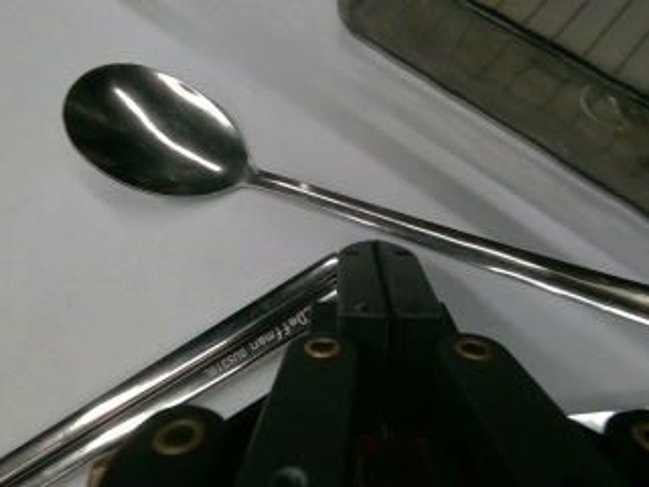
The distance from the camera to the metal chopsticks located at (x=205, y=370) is 93 millimeters.
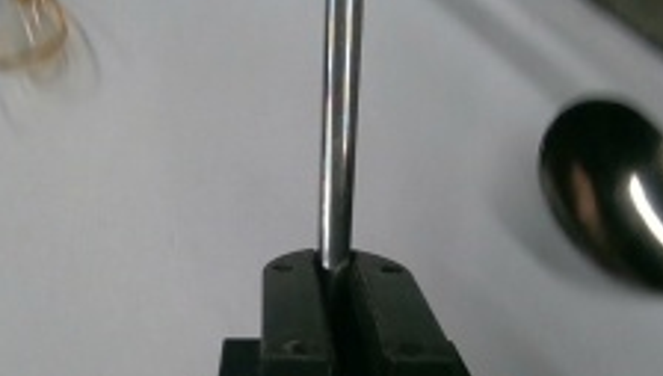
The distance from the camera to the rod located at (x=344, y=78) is 95 millimeters.
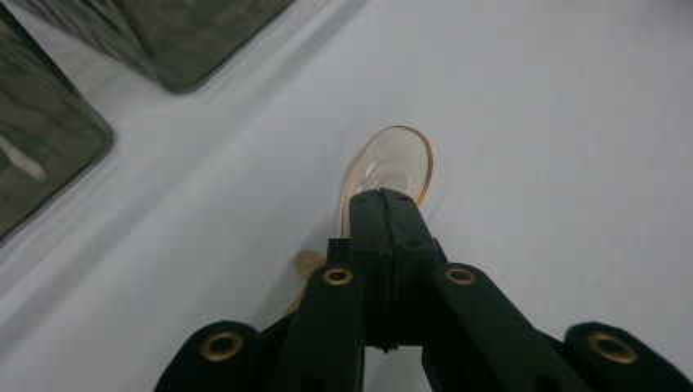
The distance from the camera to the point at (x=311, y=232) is 123 millimeters.
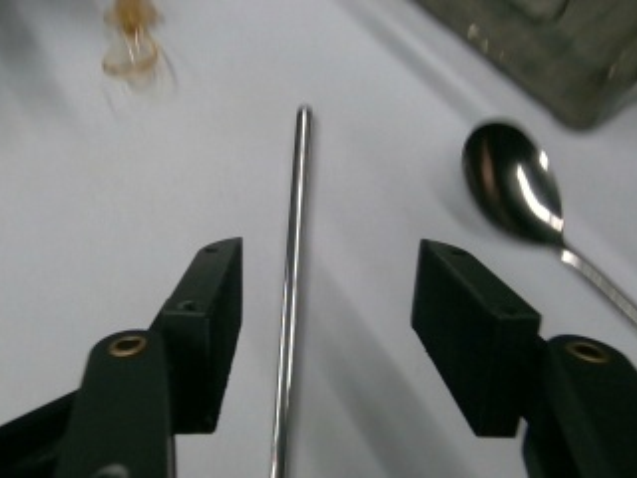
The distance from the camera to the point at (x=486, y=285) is 81 millimeters.
